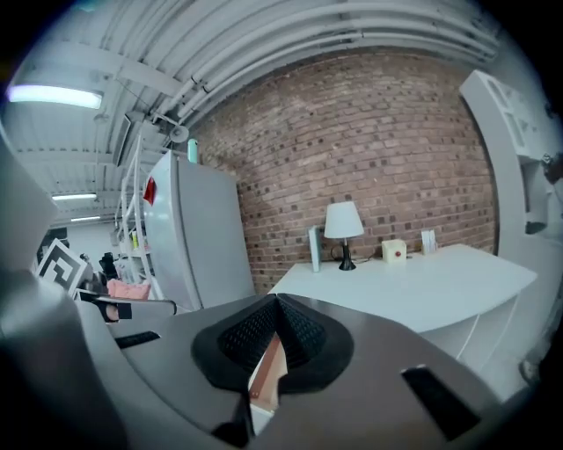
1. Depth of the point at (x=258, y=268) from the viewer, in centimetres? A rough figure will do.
104 cm
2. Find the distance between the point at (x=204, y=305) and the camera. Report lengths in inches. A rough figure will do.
22 in
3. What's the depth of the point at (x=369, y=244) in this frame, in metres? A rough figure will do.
0.72 m
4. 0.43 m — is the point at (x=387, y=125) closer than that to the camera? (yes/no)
no
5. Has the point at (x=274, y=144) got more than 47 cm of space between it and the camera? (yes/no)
yes
